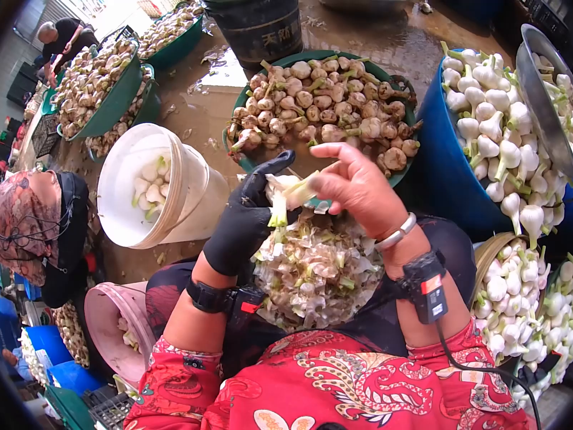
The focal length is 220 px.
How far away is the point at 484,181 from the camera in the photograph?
327 mm

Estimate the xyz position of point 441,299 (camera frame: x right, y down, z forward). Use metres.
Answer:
(0.147, 0.083, 0.161)

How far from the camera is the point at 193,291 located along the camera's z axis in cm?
25.1

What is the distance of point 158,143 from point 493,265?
87.0 centimetres

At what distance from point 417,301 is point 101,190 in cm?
72.7

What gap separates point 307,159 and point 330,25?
0.82m

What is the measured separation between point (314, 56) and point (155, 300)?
79.7 centimetres

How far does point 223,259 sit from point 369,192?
178mm

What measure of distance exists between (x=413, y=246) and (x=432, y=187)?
41.4 cm

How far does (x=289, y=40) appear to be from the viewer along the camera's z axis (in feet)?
2.16

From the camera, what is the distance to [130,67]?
564 mm

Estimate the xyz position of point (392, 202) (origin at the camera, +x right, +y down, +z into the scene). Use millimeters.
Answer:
(108, -12, 206)

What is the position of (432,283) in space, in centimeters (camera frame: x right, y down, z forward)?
(13.1, 6.4, 16.1)

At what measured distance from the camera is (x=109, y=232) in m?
0.43

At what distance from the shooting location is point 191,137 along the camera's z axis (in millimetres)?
854

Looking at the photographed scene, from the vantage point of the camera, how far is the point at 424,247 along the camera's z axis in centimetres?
20.2

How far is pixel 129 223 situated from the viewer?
54.7 centimetres

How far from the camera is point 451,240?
0.24 m
